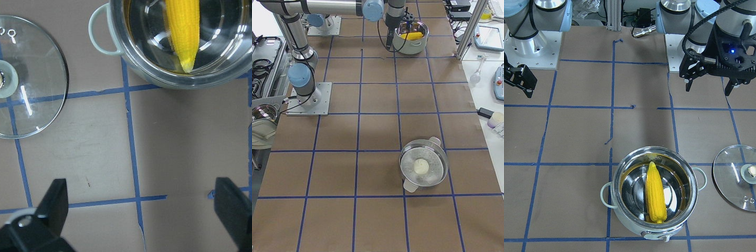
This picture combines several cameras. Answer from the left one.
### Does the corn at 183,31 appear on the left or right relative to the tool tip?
right

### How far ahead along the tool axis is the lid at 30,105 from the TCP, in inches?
13.2

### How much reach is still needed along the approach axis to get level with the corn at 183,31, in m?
0.250

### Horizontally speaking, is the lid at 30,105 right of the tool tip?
No

